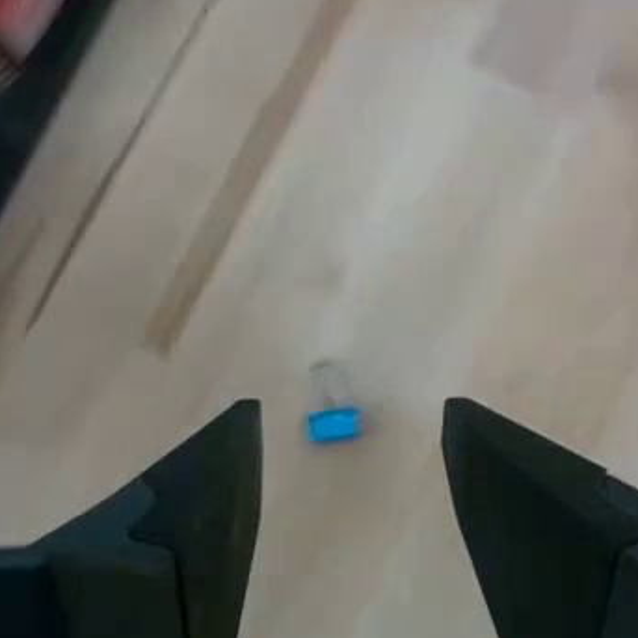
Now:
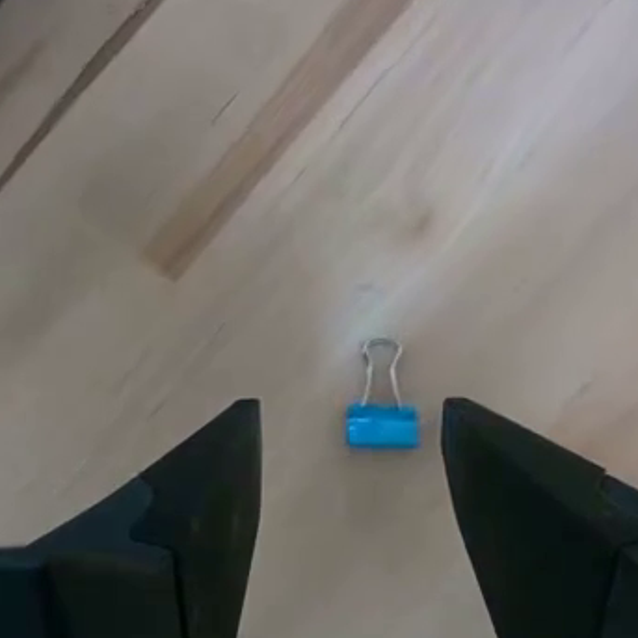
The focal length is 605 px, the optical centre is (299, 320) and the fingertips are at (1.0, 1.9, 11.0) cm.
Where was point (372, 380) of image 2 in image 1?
[326, 391]
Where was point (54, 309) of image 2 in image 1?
[89, 396]
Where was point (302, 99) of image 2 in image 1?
[229, 209]
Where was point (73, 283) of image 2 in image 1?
[98, 374]
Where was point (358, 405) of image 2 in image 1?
[317, 411]
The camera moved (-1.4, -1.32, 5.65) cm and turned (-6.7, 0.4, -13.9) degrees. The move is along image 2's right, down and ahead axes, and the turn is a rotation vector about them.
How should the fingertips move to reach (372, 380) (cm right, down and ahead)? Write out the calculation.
Same point in image 1: (326, 391)
Lens distortion: small
Without the rotation = (326, 391) rotated by (6.7, -0.4, 13.9) degrees = (312, 324)
Disparity in x = 312 − 372 = -60 px
Pixels from centre = 312 − 299 = 13 px
Depth = (focal length × move right − pixels from centre × move ahead) / disparity = (605 × (-1.4) − 13 × 5.65) / (-60) = (-847 − 73.45) / (-60) = -920.45 / (-60) = 15.3 cm
Right of the camera = (x − centre x) × depth / focal length = (372 − 299) × 15.3 / 605 = 1.8 cm
Down from the camera = (y − centre y) × depth / focal length = (380 − 320) × 15.3 / 605 = 1.5 cm
From the fingertips = (right, down, depth) − fingertips = (1.8, 1.5, 15.3) − (1.0, 1.9, 11.0) = (0.8, -0.4, 4.3) cm
Would the fingertips close on that exact spot? no
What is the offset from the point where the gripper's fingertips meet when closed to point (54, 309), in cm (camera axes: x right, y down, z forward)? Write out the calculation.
Same point in image 1: (89, 396)
Lens distortion: small
Without the rotation = (89, 396) rotated by (6.7, -0.4, 13.9) degrees = (81, 273)
Disparity in y = 273 − 309 = -36 px
Pixels from centre = 273 − 320 = -47 px
Depth = (focal length × move down − pixels from centre × move ahead) / disparity = (605 × (-1.32) − (-47) × 5.65) / (-36) = (-798.6 − (-265.55)) / (-36) = -533.05 / (-36) = 14.8 cm
Right of the camera = (x − centre x) × depth / focal length = (54 − 299) × 14.8 / 605 = -6.0 cm
Down from the camera = (y − centre y) × depth / focal length = (309 − 320) × 14.8 / 605 = -0.3 cm
From the fingertips = (right, down, depth) − fingertips = (-6.0, -0.3, 14.8) − (1.0, 1.9, 11.0) = (-7.0, -2.2, 3.8) cm
Would the fingertips close on that exact spot? no
